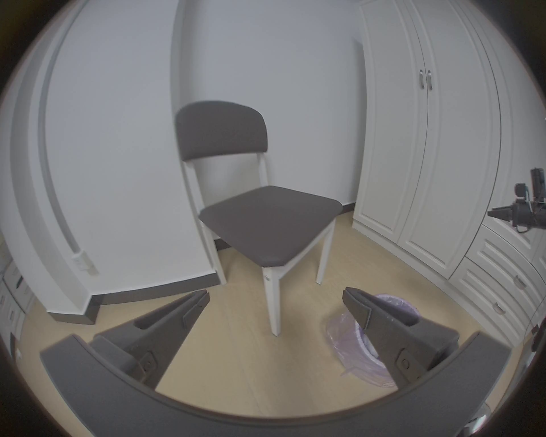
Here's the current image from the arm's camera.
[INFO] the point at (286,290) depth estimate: 67 centimeters
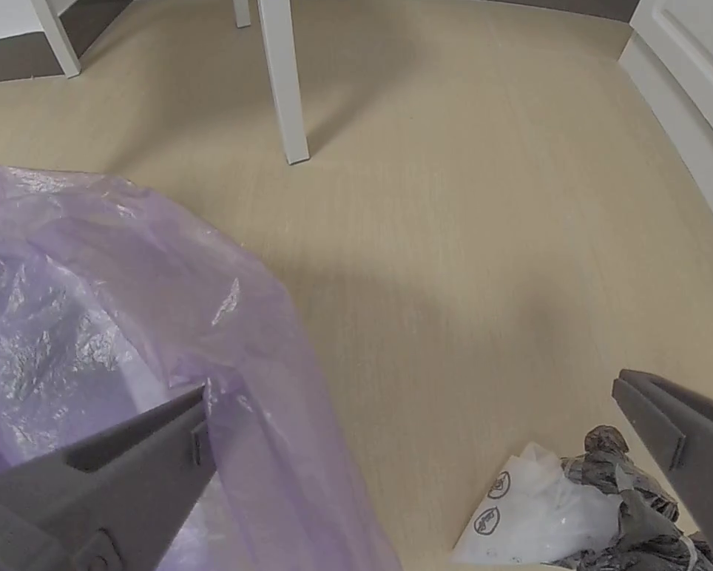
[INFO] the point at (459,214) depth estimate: 42 centimeters
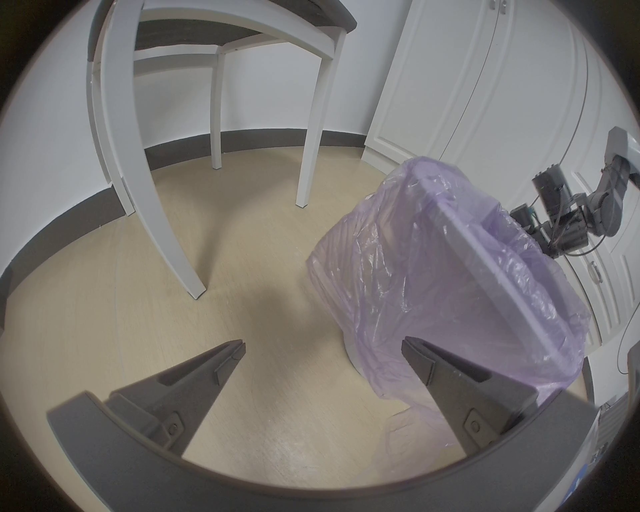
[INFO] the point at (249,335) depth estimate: 23 centimeters
